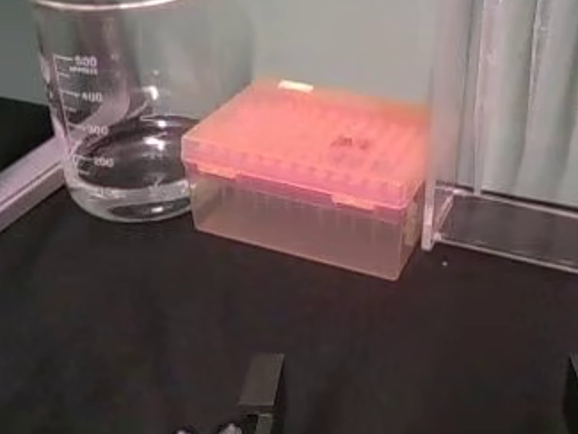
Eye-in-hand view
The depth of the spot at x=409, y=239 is 32.8 cm.
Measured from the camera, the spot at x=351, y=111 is 36.5 cm away.
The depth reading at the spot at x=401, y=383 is 27.8 cm.
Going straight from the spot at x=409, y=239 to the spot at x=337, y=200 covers 4.0 cm.
